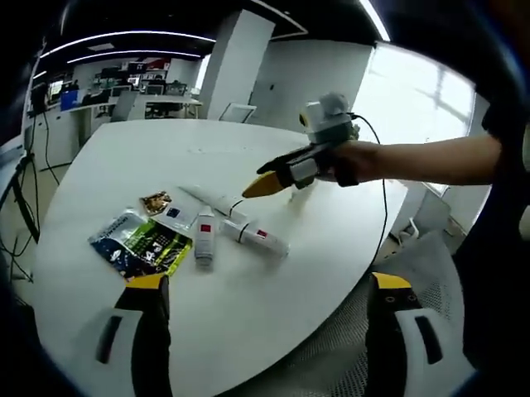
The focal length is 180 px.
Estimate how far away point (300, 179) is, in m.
0.24
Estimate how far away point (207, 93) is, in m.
2.46
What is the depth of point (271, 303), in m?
0.21
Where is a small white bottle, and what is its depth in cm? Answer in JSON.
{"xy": [245, 233], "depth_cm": 27.7}
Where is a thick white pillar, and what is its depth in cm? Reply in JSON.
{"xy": [225, 80], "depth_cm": 232.8}
